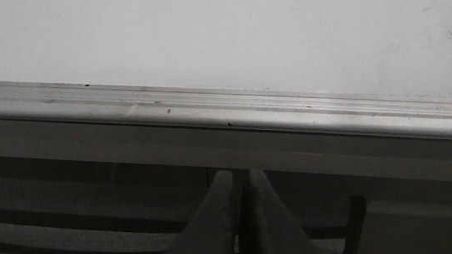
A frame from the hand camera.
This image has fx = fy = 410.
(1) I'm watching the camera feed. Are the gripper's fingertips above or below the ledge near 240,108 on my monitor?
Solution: below
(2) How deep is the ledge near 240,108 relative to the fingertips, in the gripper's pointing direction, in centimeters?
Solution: 10.9 centimeters
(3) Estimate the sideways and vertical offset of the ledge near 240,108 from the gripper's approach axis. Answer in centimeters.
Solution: right by 0.2 centimeters, then down by 2.0 centimeters
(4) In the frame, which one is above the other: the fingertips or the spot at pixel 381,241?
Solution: the fingertips
